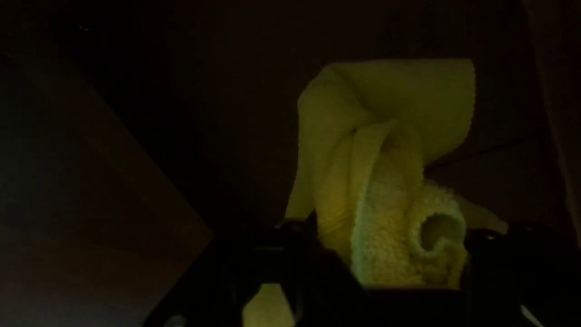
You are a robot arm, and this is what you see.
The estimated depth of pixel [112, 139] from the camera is 28.7 centimeters.
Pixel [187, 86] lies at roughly 37.3 centimeters from the camera.
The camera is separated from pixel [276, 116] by 37.5 centimeters.
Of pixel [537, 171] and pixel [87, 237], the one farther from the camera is pixel [537, 171].
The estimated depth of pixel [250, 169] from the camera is 41.8 centimeters.
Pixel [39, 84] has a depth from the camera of 24.7 centimeters.
